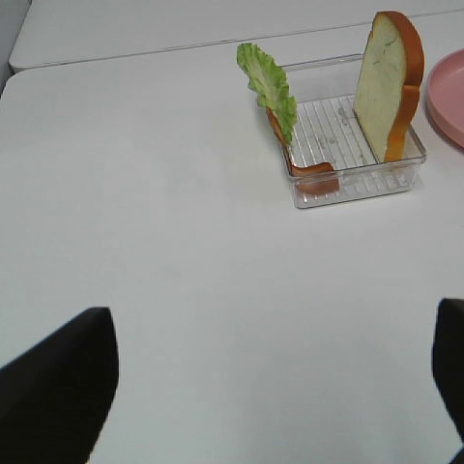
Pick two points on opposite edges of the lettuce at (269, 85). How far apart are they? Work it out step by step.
Physical size ≈ 10.5 cm
Edges: (246, 43), (292, 126)
Size in the image = √((292 - 246)² + (126 - 43)²) = 95 px
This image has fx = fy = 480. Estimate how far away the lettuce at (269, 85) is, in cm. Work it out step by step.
Depth = focal length · physical size / size in the image = 480 · 10.5 / 95 = 53.1 cm
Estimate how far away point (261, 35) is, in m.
0.706
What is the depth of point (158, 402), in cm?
35.7
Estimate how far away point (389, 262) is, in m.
0.430
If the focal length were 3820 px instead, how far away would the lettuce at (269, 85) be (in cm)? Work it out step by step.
Depth = focal length · physical size / size in the image = 3820 · 10.5 / 95 = 422.2 cm
